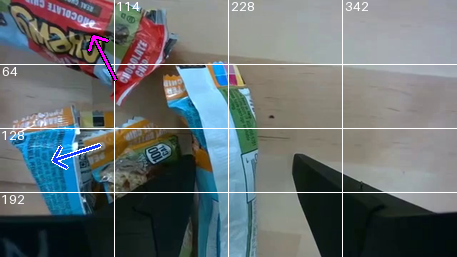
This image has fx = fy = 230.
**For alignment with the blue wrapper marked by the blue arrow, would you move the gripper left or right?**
left

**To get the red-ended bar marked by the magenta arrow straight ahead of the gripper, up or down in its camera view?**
up

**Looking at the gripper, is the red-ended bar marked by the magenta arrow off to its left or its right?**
left

